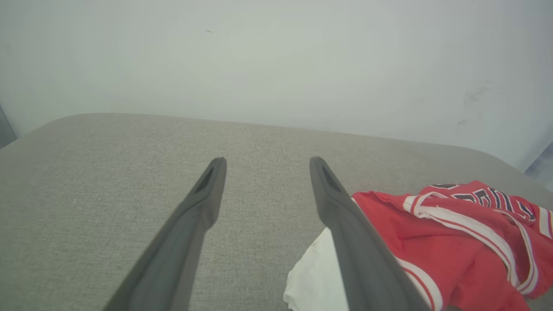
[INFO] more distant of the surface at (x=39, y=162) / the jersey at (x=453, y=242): surface at (x=39, y=162)
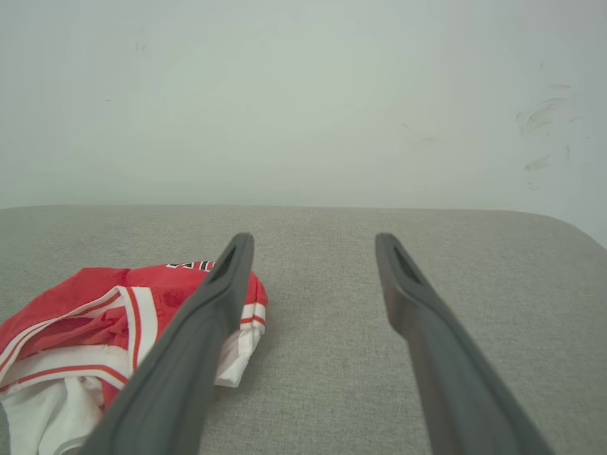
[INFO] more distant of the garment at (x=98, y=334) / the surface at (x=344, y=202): surface at (x=344, y=202)
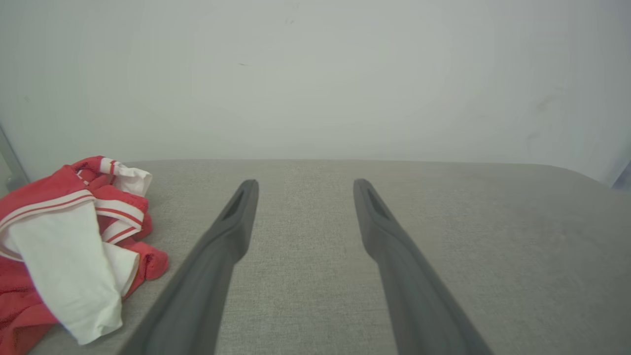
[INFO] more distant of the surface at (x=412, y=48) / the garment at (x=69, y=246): surface at (x=412, y=48)
